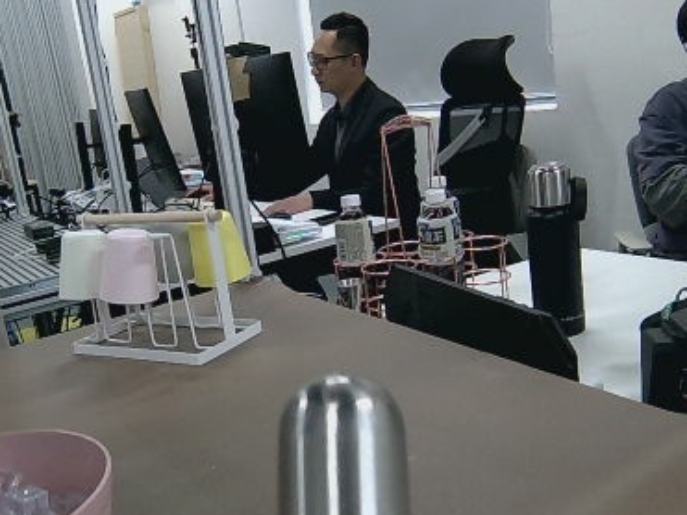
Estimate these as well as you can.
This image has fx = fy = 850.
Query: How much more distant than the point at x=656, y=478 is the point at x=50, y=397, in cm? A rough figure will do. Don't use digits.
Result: thirty-four centimetres
